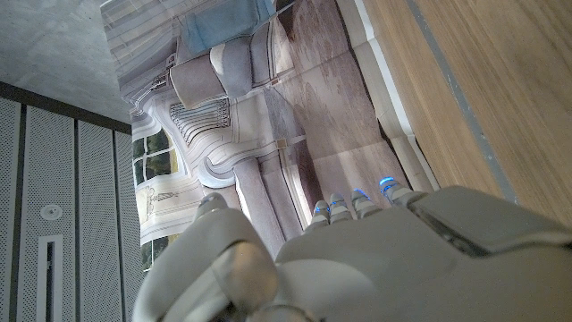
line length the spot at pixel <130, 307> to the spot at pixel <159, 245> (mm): 818
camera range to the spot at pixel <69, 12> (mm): 756
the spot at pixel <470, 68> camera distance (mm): 214
